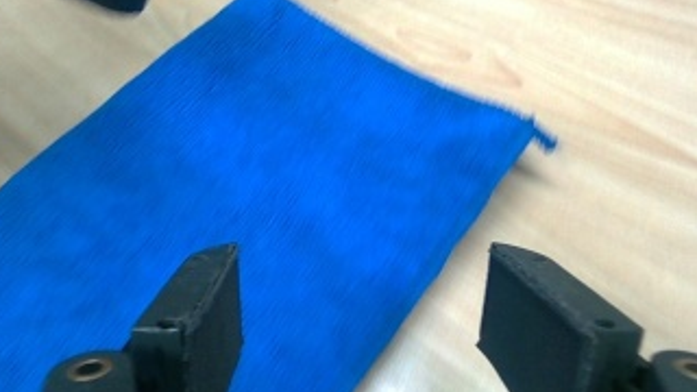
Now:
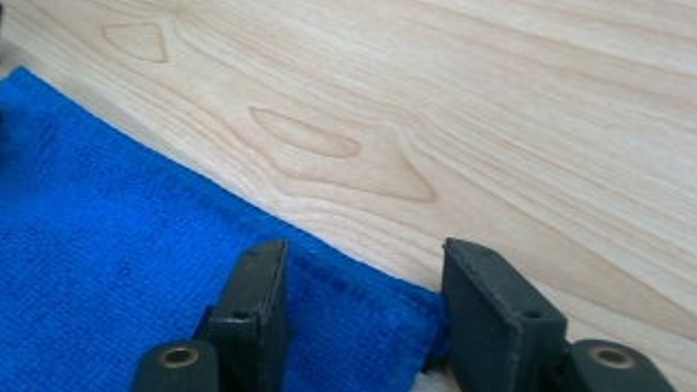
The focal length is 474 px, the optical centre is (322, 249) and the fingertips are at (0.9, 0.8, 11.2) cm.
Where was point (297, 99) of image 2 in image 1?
[427, 27]
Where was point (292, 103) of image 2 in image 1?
[425, 29]
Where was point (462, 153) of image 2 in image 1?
[540, 62]
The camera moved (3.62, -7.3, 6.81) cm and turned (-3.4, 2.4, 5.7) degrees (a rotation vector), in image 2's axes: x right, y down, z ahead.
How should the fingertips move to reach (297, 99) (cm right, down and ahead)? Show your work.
In image 1: (427, 27)
Lens distortion: small
With the camera's turn undone = (427, 27) rotated by (3.4, -2.4, -5.7) degrees = (385, -15)
Shift in y = -15 − 99 = -114 px
Pixels from centre = -15 − 249 = -264 px
Depth = (focal length × move down − pixels from centre × move ahead) ÷ shift = (474 × (-7.3) − (-264) × 6.81) ÷ (-114) = (-3460.2 − (-1797.84)) ÷ (-114) = -1662.36 ÷ (-114) = 14.6 cm
Right of the camera = (x − centre x) × depth ÷ focal length = (297 − 322) × 14.6 ÷ 474 = -0.8 cm
Down from the camera = (y − centre y) × depth ÷ focal length = (99 − 249) × 14.6 ÷ 474 = -4.6 cm
Offset = (right, down, depth) − fingertips = (-0.8, -4.6, 14.6) − (0.9, 0.8, 11.2) = (-1.7, -5.4, 3.4) cm
Is that point where the fingertips would close? no
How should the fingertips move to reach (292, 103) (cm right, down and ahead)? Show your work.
In image 1: (425, 29)
Lens distortion: small
With the camera's turn undone = (425, 29) rotated by (3.4, -2.4, -5.7) degrees = (383, -13)
Shift in y = -13 − 103 = -116 px
Pixels from centre = -13 − 249 = -262 px
Depth = (focal length × move down − pixels from centre × move ahead) ÷ shift = (474 × (-7.3) − (-262) × 6.81) ÷ (-116) = (-3460.2 − (-1784.22)) ÷ (-116) = -1675.98 ÷ (-116) = 14.4 cm
Right of the camera = (x − centre x) × depth ÷ focal length = (292 − 322) × 14.4 ÷ 474 = -0.9 cm
Down from the camera = (y − centre y) × depth ÷ focal length = (103 − 249) × 14.4 ÷ 474 = -4.4 cm
Offset = (right, down, depth) − fingertips = (-0.9, -4.4, 14.4) − (0.9, 0.8, 11.2) = (-1.8, -5.2, 3.2) cm
Is that point where the fingertips would close? no
